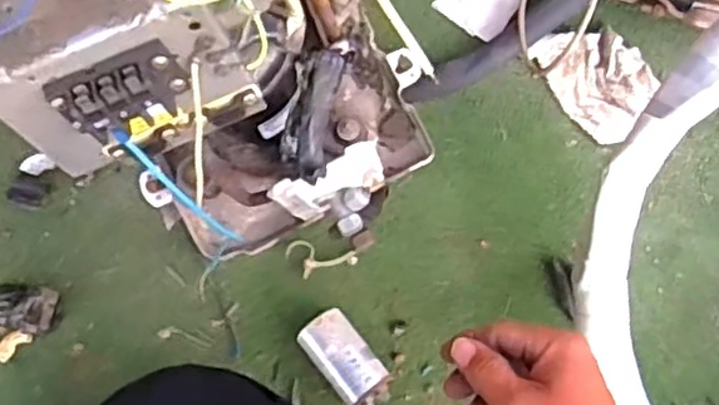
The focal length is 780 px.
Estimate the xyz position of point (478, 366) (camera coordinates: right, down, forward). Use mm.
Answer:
(74, 101, 470)

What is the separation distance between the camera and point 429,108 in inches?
33.03

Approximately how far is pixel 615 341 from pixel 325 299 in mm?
301

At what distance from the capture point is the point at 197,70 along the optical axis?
429 millimetres

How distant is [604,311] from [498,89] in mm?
296

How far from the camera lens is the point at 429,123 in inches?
32.95

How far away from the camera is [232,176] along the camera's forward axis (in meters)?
0.75

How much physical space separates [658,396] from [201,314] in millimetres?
468

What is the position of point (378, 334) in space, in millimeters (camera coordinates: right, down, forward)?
(23, 135, 799)

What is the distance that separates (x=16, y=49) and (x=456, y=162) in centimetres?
50.8

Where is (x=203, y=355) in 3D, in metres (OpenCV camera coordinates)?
(-0.150, 0.152, 0.801)

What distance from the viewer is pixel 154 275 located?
2.714ft

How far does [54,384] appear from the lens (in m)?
0.80

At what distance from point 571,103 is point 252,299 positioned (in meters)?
0.39

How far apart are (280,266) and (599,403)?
445 mm

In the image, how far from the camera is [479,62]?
0.82 metres

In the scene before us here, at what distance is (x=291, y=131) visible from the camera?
1.945 ft

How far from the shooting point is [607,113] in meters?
0.81
